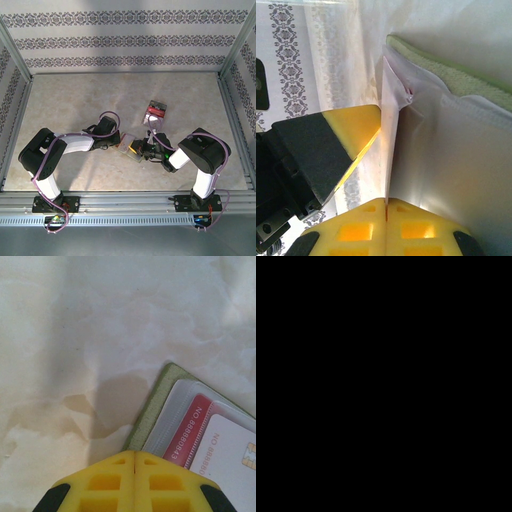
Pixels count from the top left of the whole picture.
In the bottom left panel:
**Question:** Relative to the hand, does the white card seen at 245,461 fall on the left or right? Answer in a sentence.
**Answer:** To line up with the white card seen at 245,461, the gripper must shift right.

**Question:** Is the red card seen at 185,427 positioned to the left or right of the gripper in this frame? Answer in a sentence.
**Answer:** Relative to my fingers, the red card seen at 185,427 is on my right.

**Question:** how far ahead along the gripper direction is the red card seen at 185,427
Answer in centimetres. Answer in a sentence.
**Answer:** The approach depth from the fingertips to the red card seen at 185,427 is about 0.7 centimetres.

